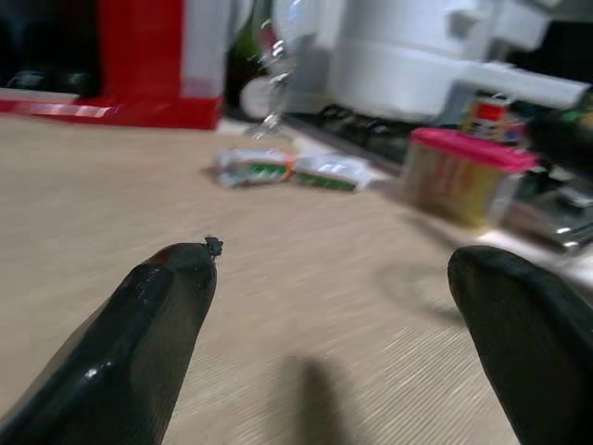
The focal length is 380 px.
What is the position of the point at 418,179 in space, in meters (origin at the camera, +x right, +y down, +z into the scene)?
(0.106, -0.039, 0.341)

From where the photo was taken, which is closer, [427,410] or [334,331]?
[427,410]

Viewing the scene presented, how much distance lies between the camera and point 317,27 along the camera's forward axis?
1.570 ft

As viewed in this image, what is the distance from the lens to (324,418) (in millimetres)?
127

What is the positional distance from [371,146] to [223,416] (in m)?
0.459

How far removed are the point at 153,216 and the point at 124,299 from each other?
0.177 meters

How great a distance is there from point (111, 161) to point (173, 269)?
10.36 inches

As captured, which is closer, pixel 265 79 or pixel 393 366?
pixel 393 366

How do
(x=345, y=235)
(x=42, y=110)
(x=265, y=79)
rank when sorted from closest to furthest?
(x=345, y=235), (x=42, y=110), (x=265, y=79)

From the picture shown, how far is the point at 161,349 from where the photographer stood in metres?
0.068

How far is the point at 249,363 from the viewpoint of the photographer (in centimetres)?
14.1

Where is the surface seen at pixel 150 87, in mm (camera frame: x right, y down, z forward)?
(-137, -123, 343)

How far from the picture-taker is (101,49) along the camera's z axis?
31.6 centimetres

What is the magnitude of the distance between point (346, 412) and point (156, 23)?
33.6cm

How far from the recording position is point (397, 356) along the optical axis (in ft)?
0.528

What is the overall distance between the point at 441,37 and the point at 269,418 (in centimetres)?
52.5

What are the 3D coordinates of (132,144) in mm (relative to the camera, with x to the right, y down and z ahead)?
(-149, -69, 333)

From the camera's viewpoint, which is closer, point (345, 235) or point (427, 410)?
point (427, 410)

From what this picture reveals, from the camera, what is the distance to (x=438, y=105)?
0.558 metres

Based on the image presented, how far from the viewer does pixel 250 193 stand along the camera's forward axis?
0.982 ft

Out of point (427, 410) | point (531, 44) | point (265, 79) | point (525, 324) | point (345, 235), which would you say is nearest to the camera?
point (525, 324)

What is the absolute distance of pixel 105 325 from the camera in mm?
62

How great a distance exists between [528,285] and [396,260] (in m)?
0.170
